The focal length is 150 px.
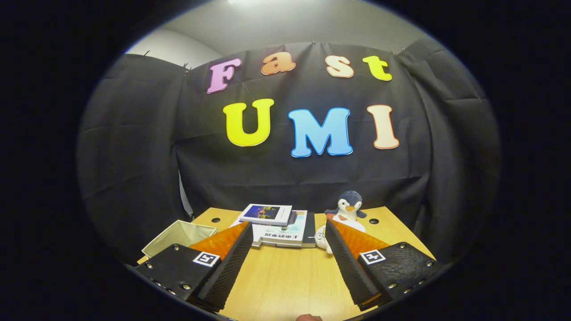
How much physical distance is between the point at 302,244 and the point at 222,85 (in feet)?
3.859

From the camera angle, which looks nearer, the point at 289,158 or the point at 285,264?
the point at 285,264

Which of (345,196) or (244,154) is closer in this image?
(345,196)

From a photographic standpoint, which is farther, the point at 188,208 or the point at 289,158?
the point at 188,208

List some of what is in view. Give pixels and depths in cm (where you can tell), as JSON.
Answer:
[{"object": "small white soft toy", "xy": [320, 238], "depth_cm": 48.2}, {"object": "wooden table", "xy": [290, 276]}, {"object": "plush penguin", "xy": [349, 205], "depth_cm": 52.8}, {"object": "beige fabric storage box", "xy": [178, 234], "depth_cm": 38.1}]

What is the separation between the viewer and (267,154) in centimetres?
85.7

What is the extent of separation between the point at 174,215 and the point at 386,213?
4.682ft

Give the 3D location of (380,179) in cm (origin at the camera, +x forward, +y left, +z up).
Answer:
(75.2, -54.5, -9.1)

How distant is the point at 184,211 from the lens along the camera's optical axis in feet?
2.993

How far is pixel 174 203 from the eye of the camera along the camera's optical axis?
82.6 cm

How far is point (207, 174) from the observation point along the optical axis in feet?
3.020

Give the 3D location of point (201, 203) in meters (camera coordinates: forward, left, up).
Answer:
(0.966, 0.690, -0.332)

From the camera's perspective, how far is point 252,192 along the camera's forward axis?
35.69 inches

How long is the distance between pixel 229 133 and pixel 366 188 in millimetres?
932

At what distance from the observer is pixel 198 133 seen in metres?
0.875

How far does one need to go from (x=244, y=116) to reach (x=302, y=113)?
1.182 ft

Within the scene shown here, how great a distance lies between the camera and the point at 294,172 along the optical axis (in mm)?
855

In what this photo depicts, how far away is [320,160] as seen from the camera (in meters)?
0.819
